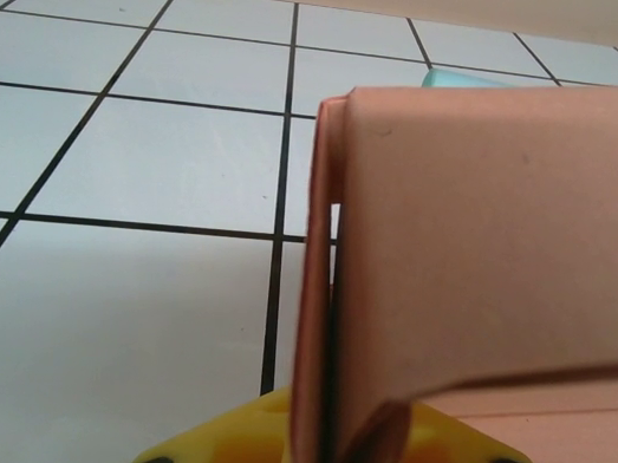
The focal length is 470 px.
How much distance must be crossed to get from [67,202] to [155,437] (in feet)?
0.352

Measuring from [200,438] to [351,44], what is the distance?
0.333 meters

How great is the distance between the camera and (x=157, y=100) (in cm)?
25.6

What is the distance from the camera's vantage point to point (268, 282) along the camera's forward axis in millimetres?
169

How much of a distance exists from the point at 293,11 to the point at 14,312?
0.329 meters

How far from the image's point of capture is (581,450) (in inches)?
5.12

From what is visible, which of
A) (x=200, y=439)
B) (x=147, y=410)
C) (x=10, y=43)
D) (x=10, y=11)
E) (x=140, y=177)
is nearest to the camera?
(x=200, y=439)

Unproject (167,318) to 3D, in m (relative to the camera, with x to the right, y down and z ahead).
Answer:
(-0.046, 0.028, 0.154)

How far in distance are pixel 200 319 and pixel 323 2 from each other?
1.192 feet

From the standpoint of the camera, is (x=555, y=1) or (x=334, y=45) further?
(x=555, y=1)

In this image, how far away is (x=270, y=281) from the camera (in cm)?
17.0

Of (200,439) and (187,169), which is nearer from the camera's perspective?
(200,439)

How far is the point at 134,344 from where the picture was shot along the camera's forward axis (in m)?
0.145

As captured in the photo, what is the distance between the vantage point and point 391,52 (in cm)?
34.8

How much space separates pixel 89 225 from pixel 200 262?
47mm

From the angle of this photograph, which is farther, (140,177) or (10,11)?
(10,11)

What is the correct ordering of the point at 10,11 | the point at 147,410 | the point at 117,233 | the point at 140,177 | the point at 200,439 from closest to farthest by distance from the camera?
the point at 200,439 < the point at 147,410 < the point at 117,233 < the point at 140,177 < the point at 10,11

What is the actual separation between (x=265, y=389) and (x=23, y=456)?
0.063 metres

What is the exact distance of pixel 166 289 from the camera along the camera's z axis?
162 millimetres

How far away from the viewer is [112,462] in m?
0.119

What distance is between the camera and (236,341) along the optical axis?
15.0 cm

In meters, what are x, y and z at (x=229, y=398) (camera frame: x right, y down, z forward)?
(-0.023, 0.048, 0.135)

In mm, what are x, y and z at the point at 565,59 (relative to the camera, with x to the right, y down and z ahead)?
(216, -145, 385)
